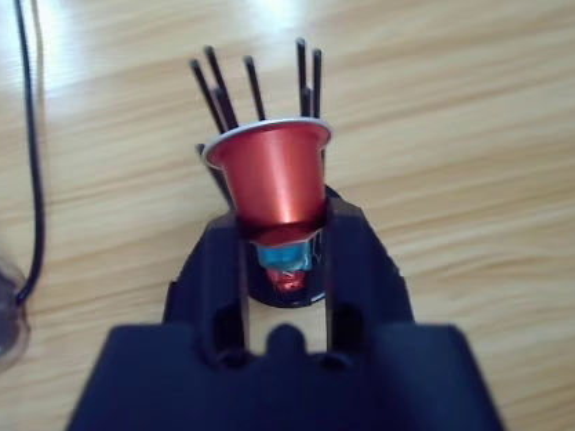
distance camera the spot at pixel (18, 130)
Report lengths in millimeters.
=> About 374 millimeters.
Which has the lower depth value, the spot at pixel (135, 2) or the spot at pixel (190, 189)?
=> The spot at pixel (190, 189).
How far off is the spot at pixel (275, 98) from whoever took this picture, in millimeters?
=> About 374 millimeters.
please estimate depth for the spot at pixel (488, 102)
Report lengths in millimeters.
=> About 365 millimeters.
